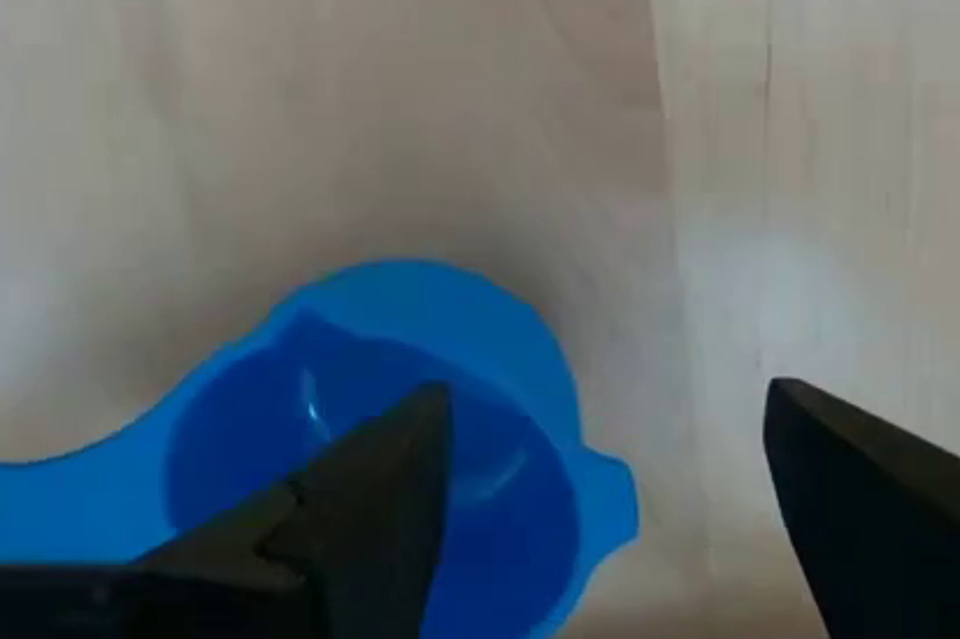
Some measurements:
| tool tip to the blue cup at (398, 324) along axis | 3.3cm |
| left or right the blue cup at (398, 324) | left |
